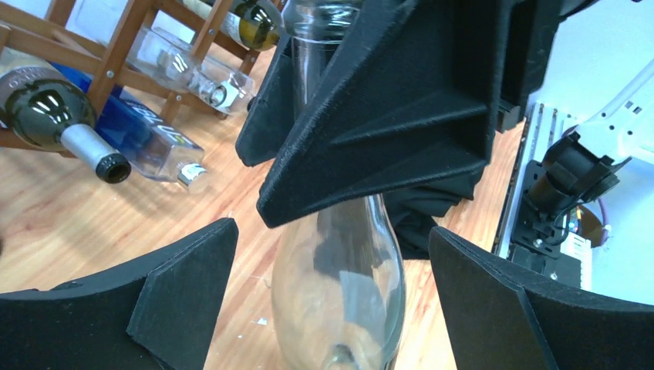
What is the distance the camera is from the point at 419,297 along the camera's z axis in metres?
0.431

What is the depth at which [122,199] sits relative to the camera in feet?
1.529

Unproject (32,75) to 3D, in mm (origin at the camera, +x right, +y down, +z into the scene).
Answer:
(-292, -110, 321)

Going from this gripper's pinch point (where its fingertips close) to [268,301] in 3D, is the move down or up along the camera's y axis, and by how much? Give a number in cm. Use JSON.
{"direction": "down", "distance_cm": 12.0}

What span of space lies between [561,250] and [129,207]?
2.081 feet

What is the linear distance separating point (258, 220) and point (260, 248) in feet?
0.146

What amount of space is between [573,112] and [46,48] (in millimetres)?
909

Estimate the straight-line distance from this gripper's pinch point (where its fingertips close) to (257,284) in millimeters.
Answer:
301

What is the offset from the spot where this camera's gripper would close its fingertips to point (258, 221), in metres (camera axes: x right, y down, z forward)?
(-0.104, 0.029, 0.322)

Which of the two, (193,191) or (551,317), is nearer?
(551,317)

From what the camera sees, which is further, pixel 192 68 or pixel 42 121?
pixel 192 68

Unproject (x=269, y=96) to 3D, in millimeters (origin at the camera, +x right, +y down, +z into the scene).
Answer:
(-25, -36, 130)

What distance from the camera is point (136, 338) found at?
0.249ft

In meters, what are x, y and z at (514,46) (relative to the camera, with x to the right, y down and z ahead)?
(0.056, -0.044, 0.101)

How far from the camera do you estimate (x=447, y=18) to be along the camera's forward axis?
9.3 centimetres

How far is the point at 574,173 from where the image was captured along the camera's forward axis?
44.4cm

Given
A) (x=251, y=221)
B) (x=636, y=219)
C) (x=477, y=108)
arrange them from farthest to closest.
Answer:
(x=636, y=219) → (x=251, y=221) → (x=477, y=108)

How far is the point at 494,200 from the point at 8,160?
0.749 metres

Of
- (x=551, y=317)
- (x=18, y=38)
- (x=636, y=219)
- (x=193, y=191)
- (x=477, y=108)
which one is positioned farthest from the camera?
(x=636, y=219)

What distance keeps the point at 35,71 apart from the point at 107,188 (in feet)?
0.624

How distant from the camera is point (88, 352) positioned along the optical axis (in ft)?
0.205

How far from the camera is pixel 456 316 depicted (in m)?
0.115

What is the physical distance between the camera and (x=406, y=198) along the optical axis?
0.440 metres

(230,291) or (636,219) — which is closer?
(230,291)

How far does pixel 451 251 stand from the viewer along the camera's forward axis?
0.391ft

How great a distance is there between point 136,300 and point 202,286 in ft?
0.125

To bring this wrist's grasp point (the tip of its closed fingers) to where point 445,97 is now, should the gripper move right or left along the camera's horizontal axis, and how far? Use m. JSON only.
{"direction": "right", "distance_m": 0.037}
